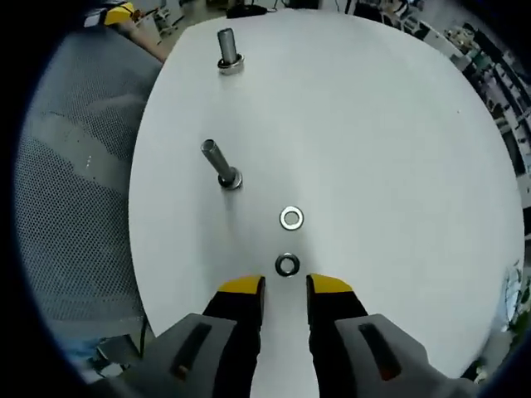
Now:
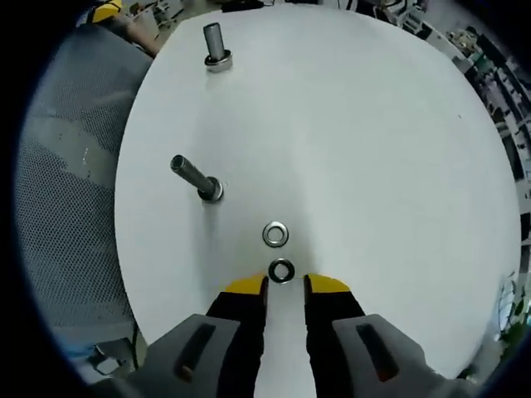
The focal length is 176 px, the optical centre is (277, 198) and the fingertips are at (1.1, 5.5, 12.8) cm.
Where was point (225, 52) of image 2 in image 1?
[237, 56]
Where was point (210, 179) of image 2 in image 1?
[231, 168]
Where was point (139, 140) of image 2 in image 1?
[155, 137]
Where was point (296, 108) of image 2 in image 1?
[304, 107]
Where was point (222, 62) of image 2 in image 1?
[234, 65]
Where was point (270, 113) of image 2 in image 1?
[280, 111]
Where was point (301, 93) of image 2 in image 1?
[308, 94]
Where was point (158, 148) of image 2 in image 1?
[174, 145]
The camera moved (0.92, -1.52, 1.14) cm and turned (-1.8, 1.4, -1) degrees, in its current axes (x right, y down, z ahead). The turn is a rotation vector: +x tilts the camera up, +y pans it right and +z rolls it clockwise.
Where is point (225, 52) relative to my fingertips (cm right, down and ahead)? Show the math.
Same point in image 1: (237, 56)
Lens distortion: too large to triangulate
Estimated depth ~ 15.2 cm
Right of the camera ~ -6.4 cm
Down from the camera ~ -17.9 cm
From the fingertips = (right, down, depth) - fingertips = (-6.4, -17.9, 15.2) - (1.1, 5.5, 12.8) = (-7.5, -23.4, 2.4) cm
Is that point where the fingertips would close? no
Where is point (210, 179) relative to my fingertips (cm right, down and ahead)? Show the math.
Same point in image 1: (231, 168)
Lens distortion: small
With the camera's turn undone = (231, 168) rotated by (1.8, -1.4, 1) degrees = (227, 161)
Parallax in y = 161 - 179 = -18 px
Pixels from centre = 161 - 198 = -37 px
Depth = (focal length * move down - pixels from centre * move ahead) / parallax = (176 * (-1.52) - (-37) * 1.14) / (-18) = (-267.52 - (-42.18)) / (-18) = -225.34 / (-18) = 12.5 cm
Right of the camera ~ -5.1 cm
Down from the camera ~ -1.5 cm
From the fingertips = (right, down, depth) - fingertips = (-5.1, -1.5, 12.5) - (1.1, 5.5, 12.8) = (-6.2, -7.0, -0.3) cm
Is that point where the fingertips would close? no
